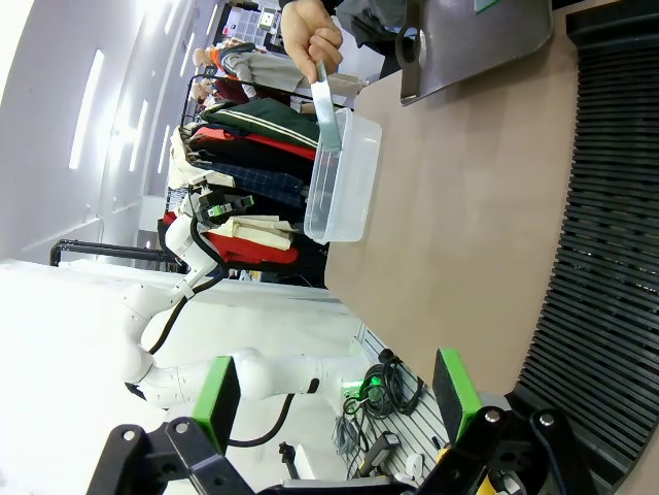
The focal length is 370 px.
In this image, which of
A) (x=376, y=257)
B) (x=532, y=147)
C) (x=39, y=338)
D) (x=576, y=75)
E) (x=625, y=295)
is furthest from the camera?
(x=39, y=338)

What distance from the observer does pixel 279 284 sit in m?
2.520

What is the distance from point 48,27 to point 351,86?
2.325 meters

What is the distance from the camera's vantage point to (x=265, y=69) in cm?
268.9

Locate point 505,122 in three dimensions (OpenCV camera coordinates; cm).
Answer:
(25.0, -19.1, 46.8)

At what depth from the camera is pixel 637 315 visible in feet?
0.828

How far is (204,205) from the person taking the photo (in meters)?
0.965

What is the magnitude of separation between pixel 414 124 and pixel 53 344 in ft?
6.827

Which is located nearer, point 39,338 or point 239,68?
point 39,338

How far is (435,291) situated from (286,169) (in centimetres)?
147.7

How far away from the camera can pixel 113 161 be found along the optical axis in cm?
363.7

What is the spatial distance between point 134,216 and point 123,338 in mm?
4945

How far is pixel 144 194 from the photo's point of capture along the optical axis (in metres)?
5.483

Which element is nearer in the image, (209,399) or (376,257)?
(209,399)

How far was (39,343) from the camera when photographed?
159.6cm

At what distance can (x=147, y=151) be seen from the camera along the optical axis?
200.38 inches

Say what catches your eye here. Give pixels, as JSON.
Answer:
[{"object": "held PCB", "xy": [327, 103]}]

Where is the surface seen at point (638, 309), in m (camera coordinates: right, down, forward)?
(0.280, 0.049, 0.252)
